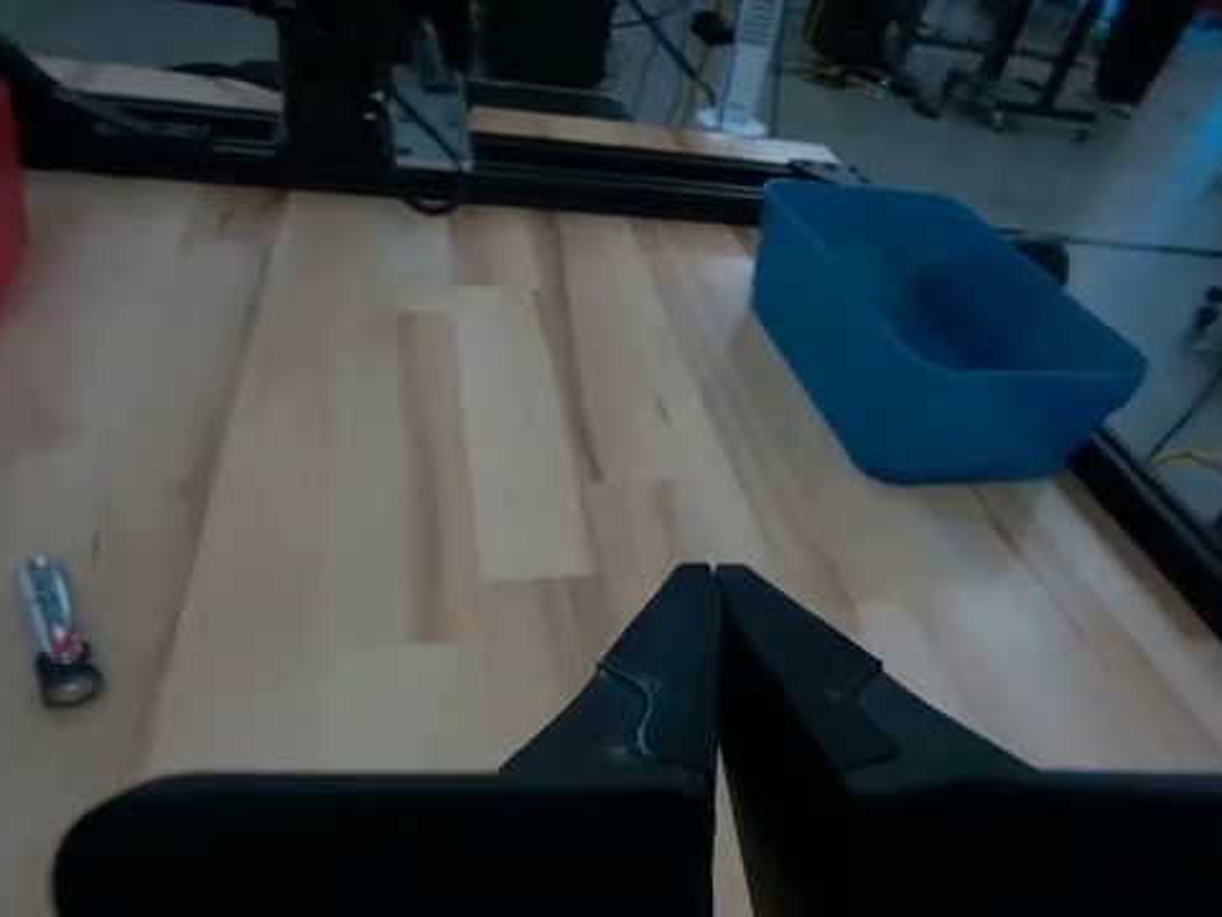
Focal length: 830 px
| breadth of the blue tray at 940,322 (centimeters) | 19.3 |
